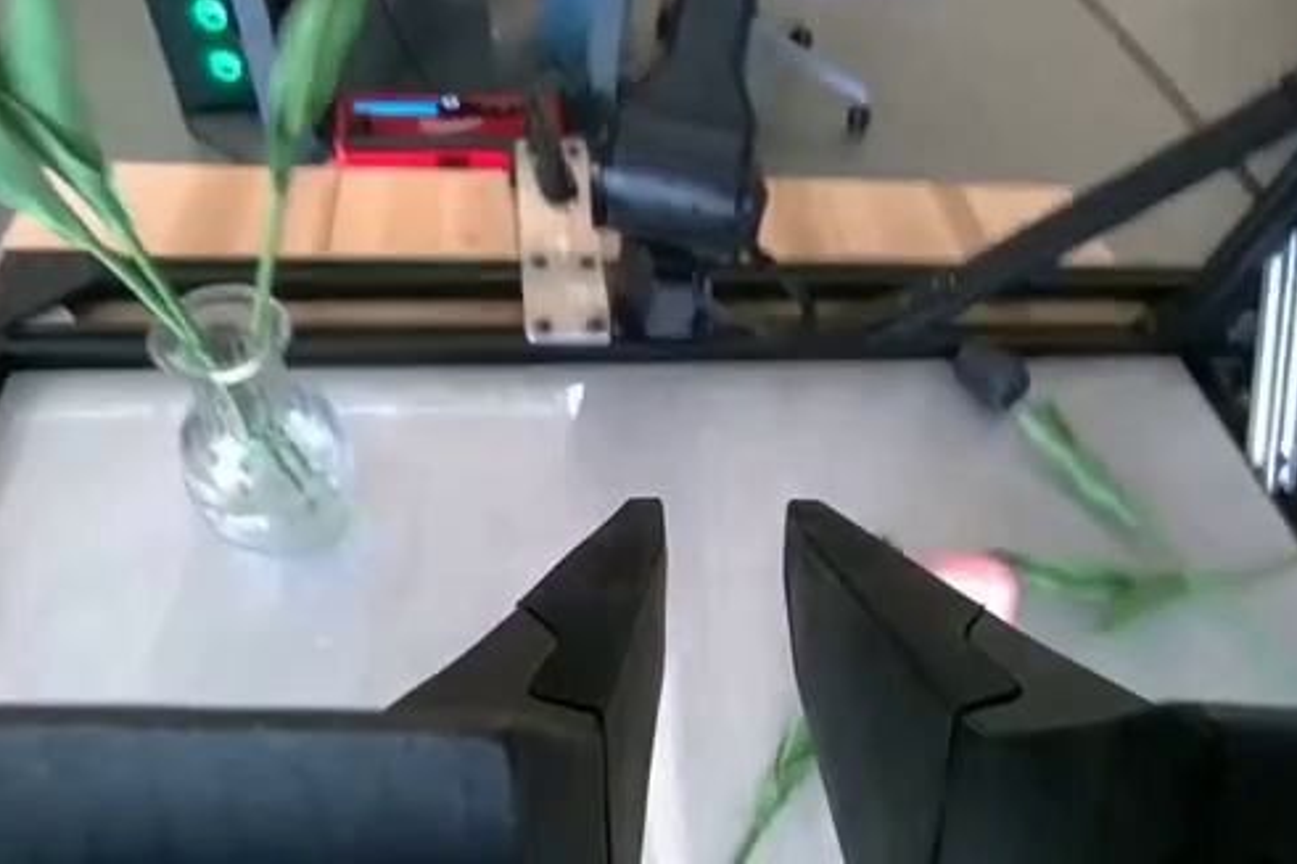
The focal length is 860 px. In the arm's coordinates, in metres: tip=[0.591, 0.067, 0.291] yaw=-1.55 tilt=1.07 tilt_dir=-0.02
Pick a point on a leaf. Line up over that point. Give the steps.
Leaf: at (43, 70)
Going straight down, the gripper lands: below the image
Gap right in the image ≈ -0.184 m
Gap up in the image ≈ 0.173 m
Image right, in the arm's axes = (cos(yaw), sin(yaw)) = (cos(-1.55), sin(-1.55)) = (0.021, -1.000)
Image up, in the arm's axes = (-sin(yaw), cos(yaw)) = (1.000, 0.021)
Move = gap right × image right + gap up × image up = -0.184 × (0.021, -1.000) + 0.173 × (1.000, 0.021) = (0.169, 0.188) m
Goal = tip + move = (0.591, 0.067) + (0.169, 0.188) = (0.760, 0.255) m
Length of the move = √(0.169² + 0.188²) = 0.253 m
Lined up to begin with (within 0.02 m)? 0.253 ≥ 0.02, so no
